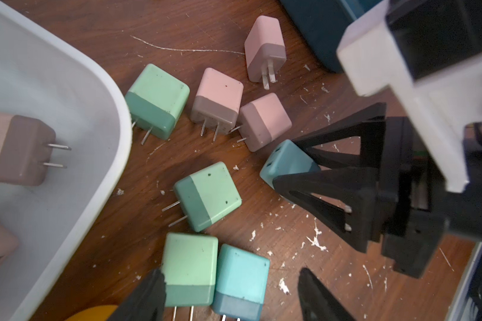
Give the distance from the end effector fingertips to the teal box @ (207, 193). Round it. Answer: 7 centimeters.
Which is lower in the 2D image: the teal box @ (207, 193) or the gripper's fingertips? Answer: The gripper's fingertips are lower in the 2D image.
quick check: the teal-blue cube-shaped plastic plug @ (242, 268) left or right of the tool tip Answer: That's right.
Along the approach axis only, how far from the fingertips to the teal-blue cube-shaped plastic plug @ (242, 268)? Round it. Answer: Approx. 4 centimeters.
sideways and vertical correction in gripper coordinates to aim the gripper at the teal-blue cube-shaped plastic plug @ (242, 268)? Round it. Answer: You'd move 1 centimeter to the right and 6 centimeters down.
